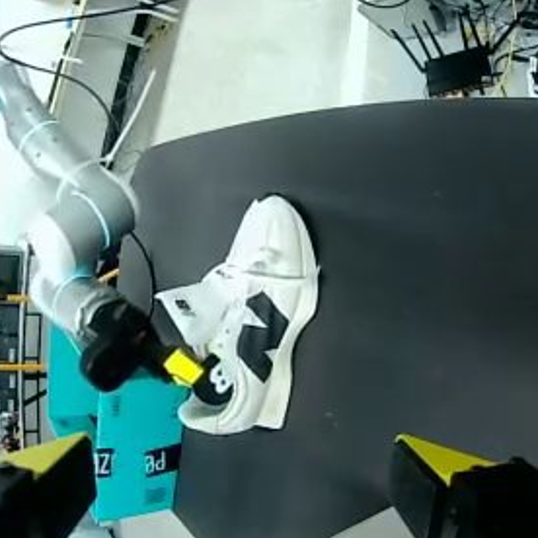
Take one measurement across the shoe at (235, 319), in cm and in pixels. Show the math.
Real span ≈ 15.4 cm
Edges: (180, 330), (316, 305)
Span in the image = √((316 − 180)² + (330 − 305)²) = 138 px
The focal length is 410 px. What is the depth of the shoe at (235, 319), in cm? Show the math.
Depth = focal length × real span / span in the image = 410 × 15.4 / 138 = 45.8 cm
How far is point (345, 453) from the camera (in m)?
0.414
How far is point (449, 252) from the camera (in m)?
0.335
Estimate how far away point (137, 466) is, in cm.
63.9
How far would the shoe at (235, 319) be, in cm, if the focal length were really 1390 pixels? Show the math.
Depth = focal length × real span / span in the image = 1390 × 15.4 / 138 = 155.1 cm
